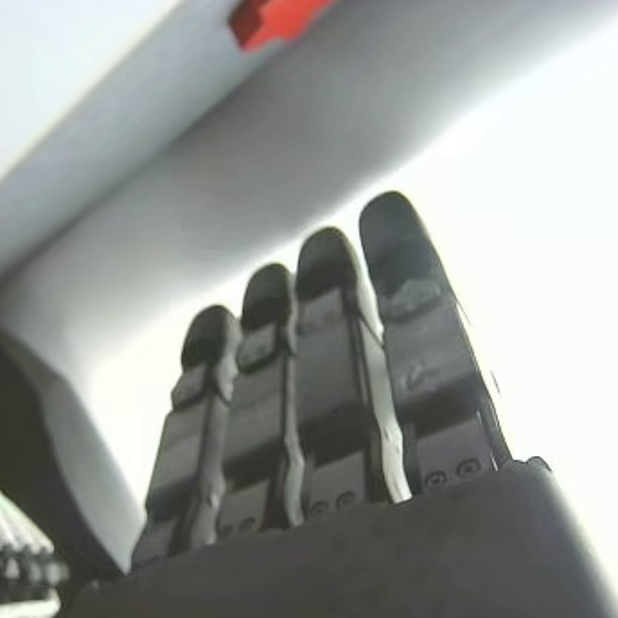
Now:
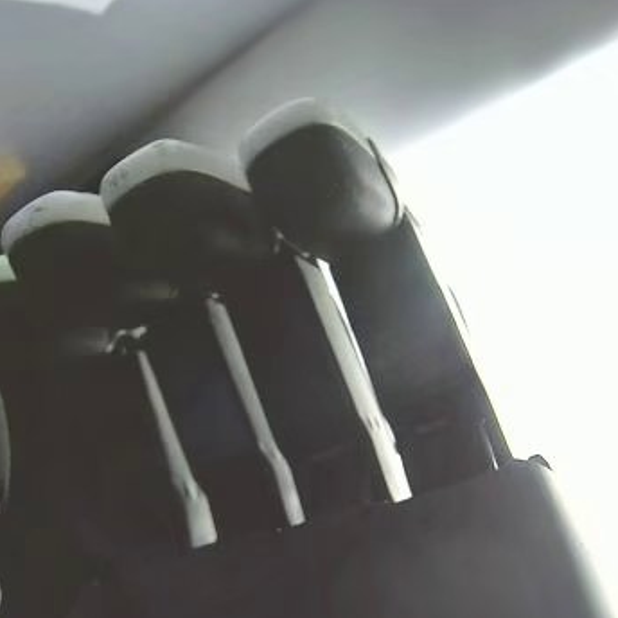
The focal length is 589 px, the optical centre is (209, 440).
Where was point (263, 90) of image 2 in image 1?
[88, 259]
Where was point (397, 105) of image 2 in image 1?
[195, 264]
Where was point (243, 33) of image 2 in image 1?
[64, 220]
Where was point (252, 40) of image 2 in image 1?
[73, 222]
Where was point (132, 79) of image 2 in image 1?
out of view
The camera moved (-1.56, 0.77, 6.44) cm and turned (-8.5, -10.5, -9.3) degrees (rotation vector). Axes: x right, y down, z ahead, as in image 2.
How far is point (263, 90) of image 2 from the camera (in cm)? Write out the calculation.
In image 1: (88, 259)
Lens distortion: small
With the camera's turn undone = (88, 259) rotated by (8.5, 10.5, 9.3) degrees = (233, 153)
Parallax in y = 153 - 90 = 63 px
Pixels from centre = 153 - 440 = -287 px
Depth = (focal length × move down - pixels from centre × move ahead) / parallax = (589 × 0.77 - (-287) × 6.44) / 63 = (453.53 - (-1848.28)) / 63 = 2301.81 / 63 = 36.5 cm
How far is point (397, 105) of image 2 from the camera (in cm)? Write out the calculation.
In image 1: (195, 264)
Lens distortion: small
With the camera's turn undone = (195, 264) rotated by (8.5, 10.5, 9.3) degrees = (344, 169)
Parallax in y = 169 - 105 = 64 px
Pixels from centre = 169 - 440 = -271 px
Depth = (focal length × move down - pixels from centre × move ahead) / parallax = (589 × 0.77 - (-271) × 6.44) / 64 = (453.53 - (-1745.24)) / 64 = 2198.77 / 64 = 34.4 cm
